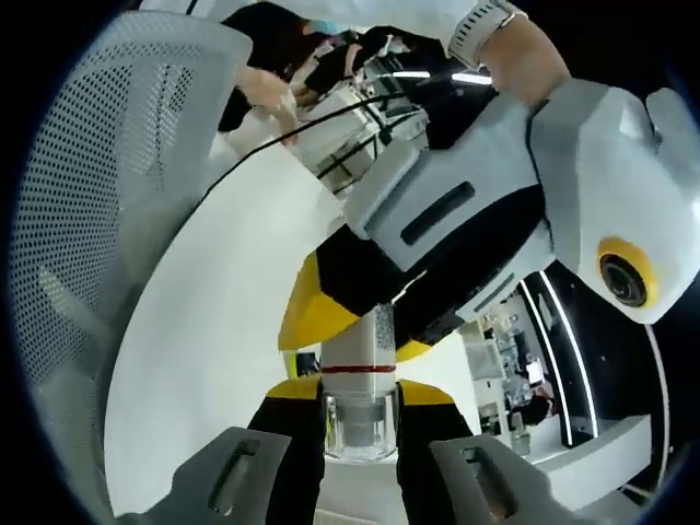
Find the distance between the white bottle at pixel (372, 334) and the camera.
around 9.0 cm
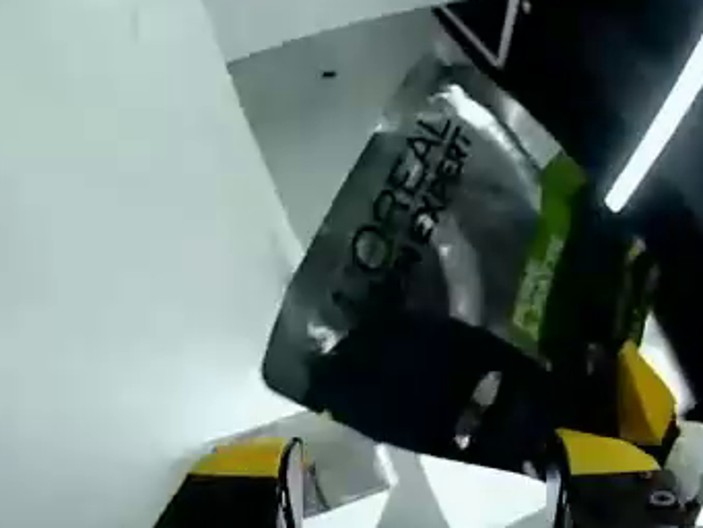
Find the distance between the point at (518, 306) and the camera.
around 14.1 cm
